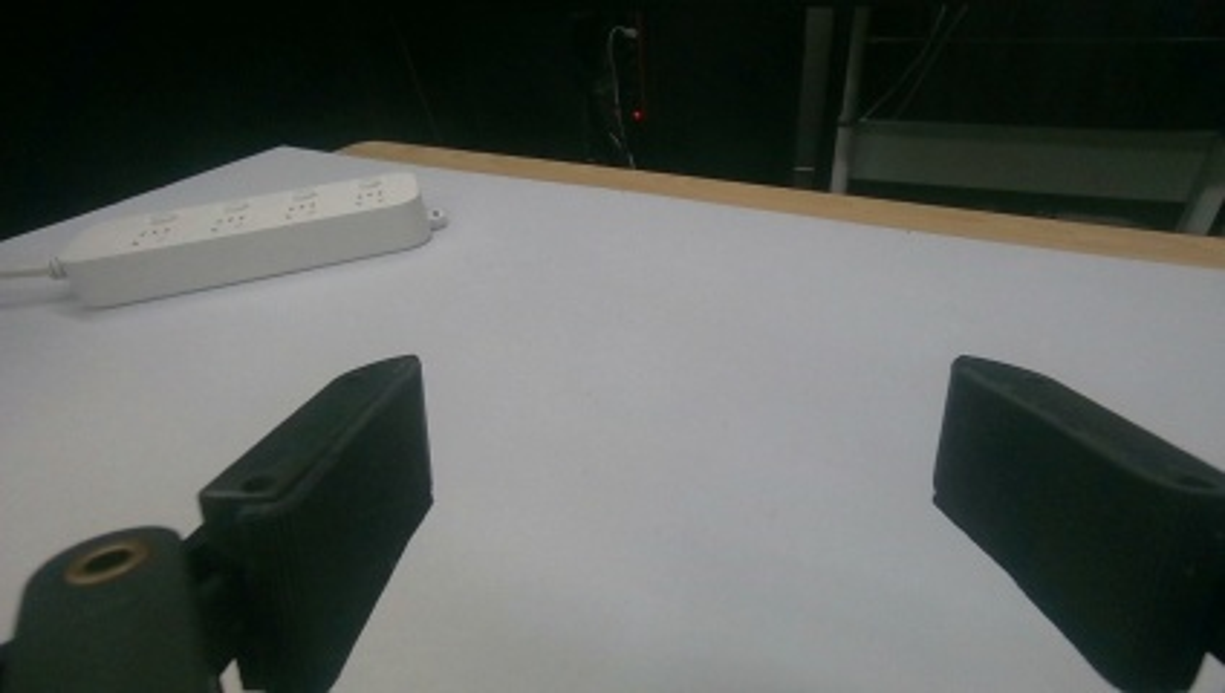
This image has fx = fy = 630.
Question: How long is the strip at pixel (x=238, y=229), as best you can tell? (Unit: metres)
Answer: 0.226 m

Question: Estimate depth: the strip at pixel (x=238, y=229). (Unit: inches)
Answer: 14.8 in

